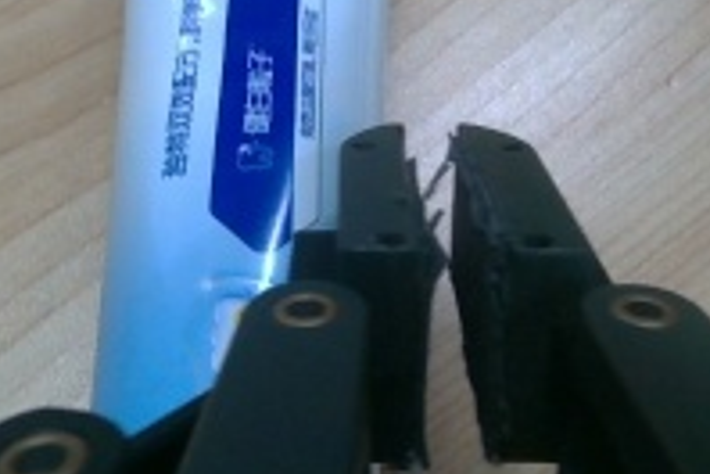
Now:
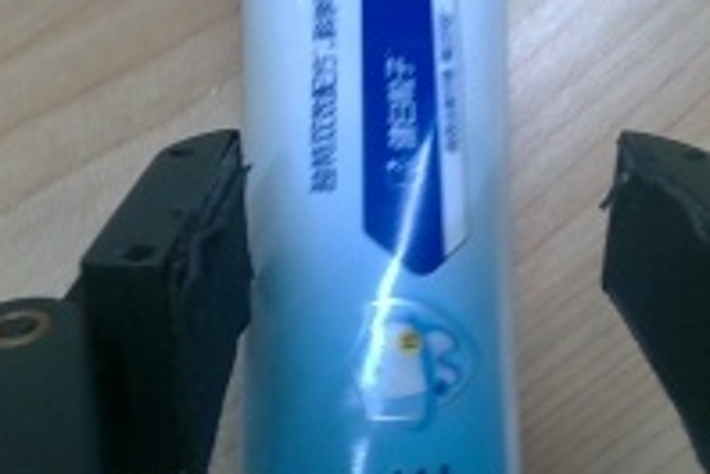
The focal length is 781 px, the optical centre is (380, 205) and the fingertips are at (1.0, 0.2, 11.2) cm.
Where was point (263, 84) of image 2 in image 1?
[130, 78]
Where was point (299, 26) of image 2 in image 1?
[167, 24]
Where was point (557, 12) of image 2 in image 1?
[453, 22]
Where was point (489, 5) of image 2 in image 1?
[361, 3]
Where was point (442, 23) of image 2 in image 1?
[307, 18]
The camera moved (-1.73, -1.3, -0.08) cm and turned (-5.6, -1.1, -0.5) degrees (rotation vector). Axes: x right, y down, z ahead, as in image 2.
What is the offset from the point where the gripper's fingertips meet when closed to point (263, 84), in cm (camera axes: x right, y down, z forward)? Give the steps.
Same point in image 1: (130, 78)
Lens distortion: small
Corrected for the turn = (130, 78) rotated by (5.6, 1.1, 0.5) degrees = (143, -3)
Parallax in x = 143 - 263 = -120 px
Pixels from centre = 143 - 380 = -237 px
Depth = (focal length * move right - pixels from centre * move ahead) / parallax = (781 * (-1.73) - (-237) * (-0.08)) / (-120) = (-1351.13 - 18.96) / (-120) = -1370.09 / (-120) = 11.4 cm
Right of the camera = (x - centre x) * depth / focal length = (263 - 380) * 11.4 / 781 = -1.7 cm
Down from the camera = (y - centre y) * depth / focal length = (84 - 205) * 11.4 / 781 = -1.8 cm
From the fingertips = (right, down, depth) - fingertips = (-1.7, -1.8, 11.4) - (1.0, 0.2, 11.2) = (-2.7, -2.0, 0.2) cm
Would closing now pinch that exact spot? maybe
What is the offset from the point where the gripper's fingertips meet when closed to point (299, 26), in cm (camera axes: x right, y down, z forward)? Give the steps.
Same point in image 1: (167, 24)
Lens distortion: small
Corrected for the turn = (167, 24) rotated by (5.6, 1.1, 0.5) degrees = (179, -59)
Parallax in x = 179 - 299 = -120 px
Pixels from centre = 179 - 380 = -201 px
Depth = (focal length * move right - pixels from centre * move ahead) / parallax = (781 * (-1.73) - (-201) * (-0.08)) / (-120) = (-1351.13 - 16.08) / (-120) = -1367.21 / (-120) = 11.4 cm
Right of the camera = (x - centre x) * depth / focal length = (299 - 380) * 11.4 / 781 = -1.2 cm
Down from the camera = (y - centre y) * depth / focal length = (26 - 205) * 11.4 / 781 = -2.6 cm
From the fingertips = (right, down, depth) - fingertips = (-1.2, -2.6, 11.4) - (1.0, 0.2, 11.2) = (-2.2, -2.8, 0.2) cm
Would closing now pinch that exact spot? no
